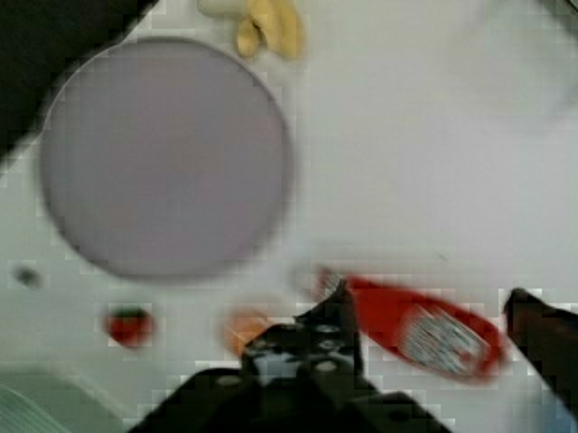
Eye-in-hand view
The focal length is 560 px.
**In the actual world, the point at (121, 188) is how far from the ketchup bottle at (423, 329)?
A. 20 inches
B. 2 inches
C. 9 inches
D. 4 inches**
C. 9 inches

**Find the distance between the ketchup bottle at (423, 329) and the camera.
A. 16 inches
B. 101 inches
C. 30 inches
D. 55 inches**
A. 16 inches

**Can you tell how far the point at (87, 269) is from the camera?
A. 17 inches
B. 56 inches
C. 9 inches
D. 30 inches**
A. 17 inches

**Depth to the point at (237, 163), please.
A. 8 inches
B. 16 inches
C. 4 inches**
B. 16 inches

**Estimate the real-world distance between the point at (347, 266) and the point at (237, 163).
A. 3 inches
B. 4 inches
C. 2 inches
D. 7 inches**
B. 4 inches

